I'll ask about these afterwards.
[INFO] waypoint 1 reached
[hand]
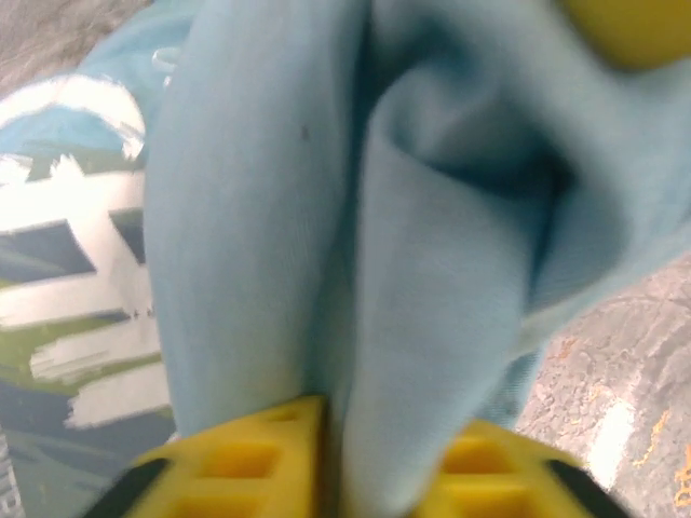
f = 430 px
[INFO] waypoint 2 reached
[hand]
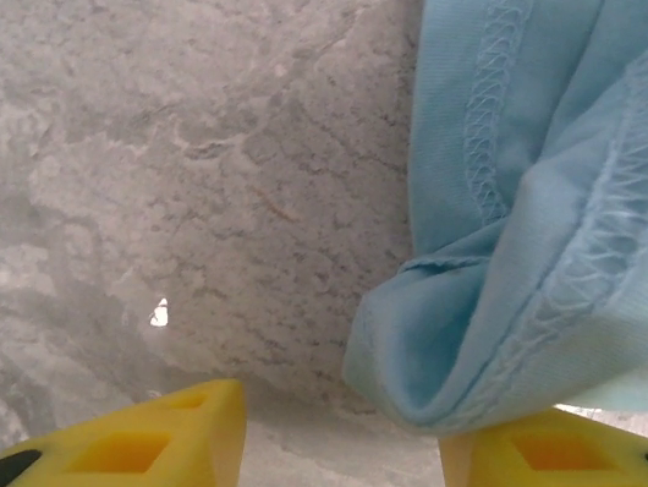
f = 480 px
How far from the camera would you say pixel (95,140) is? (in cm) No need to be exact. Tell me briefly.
The range from the camera to pixel (95,140) is 9 cm.

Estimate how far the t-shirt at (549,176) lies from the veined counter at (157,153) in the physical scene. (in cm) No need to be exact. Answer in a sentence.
Measured in 3D, the distance from the veined counter at (157,153) to the t-shirt at (549,176) is 7 cm.

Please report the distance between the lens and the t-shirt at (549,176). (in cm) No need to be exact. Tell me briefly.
The depth of the t-shirt at (549,176) is 6 cm.

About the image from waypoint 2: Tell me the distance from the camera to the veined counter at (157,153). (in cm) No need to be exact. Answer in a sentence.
In camera coordinates, the veined counter at (157,153) has a depth of 9 cm.

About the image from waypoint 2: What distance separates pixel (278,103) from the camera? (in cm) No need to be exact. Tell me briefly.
Pixel (278,103) has a depth from the camera of 9 cm.

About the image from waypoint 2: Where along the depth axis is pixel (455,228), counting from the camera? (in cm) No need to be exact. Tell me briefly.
Pixel (455,228) lies at roughly 9 cm from the camera.

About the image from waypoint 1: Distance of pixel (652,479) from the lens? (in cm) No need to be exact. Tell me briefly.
The camera depth at pixel (652,479) is 17 cm.

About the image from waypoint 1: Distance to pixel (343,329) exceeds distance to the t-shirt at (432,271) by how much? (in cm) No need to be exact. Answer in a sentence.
The difference in camera distance, pixel (343,329) minus the t-shirt at (432,271), is 2 cm.

